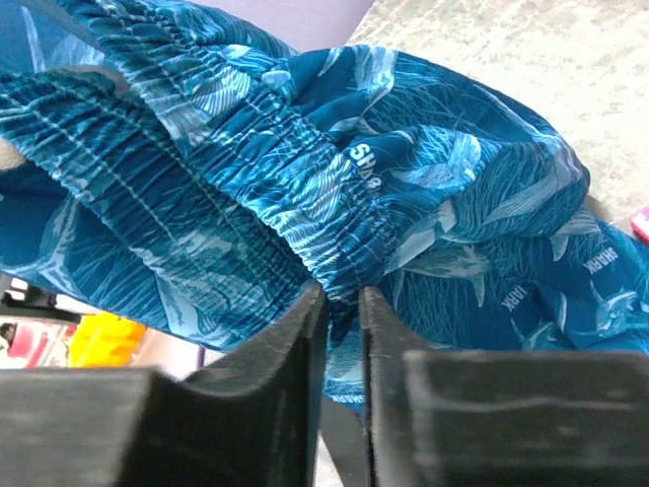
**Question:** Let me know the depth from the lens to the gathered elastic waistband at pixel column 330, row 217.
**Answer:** 13.5 centimeters

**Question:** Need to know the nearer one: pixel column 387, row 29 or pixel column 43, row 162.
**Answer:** pixel column 43, row 162

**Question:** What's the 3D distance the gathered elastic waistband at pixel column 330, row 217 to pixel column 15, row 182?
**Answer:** 10.3 centimeters

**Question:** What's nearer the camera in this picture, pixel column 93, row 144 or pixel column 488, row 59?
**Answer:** pixel column 93, row 144

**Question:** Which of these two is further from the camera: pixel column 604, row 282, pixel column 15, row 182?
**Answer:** pixel column 604, row 282

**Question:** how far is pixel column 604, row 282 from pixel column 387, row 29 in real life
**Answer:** 43.6 centimeters

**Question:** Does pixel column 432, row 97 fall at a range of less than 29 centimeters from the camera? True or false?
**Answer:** true

